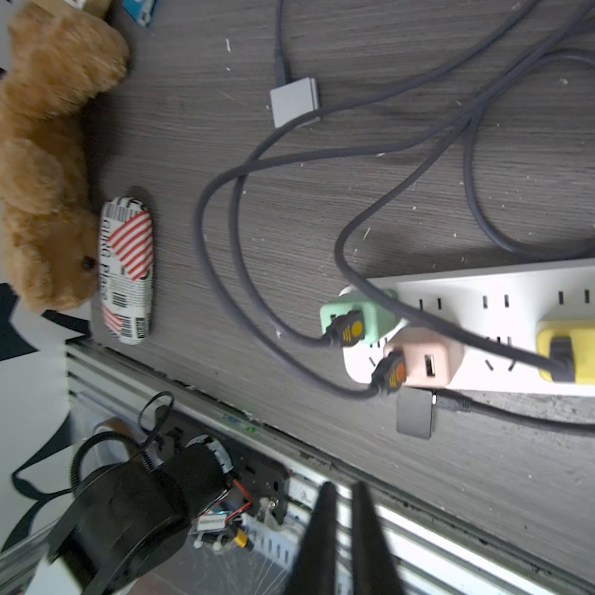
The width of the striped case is 6.4cm.
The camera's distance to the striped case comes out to 39.9cm.
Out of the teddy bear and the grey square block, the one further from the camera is the teddy bear.
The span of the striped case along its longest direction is 16.2cm.
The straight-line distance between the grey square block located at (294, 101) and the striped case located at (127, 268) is 26.3cm.
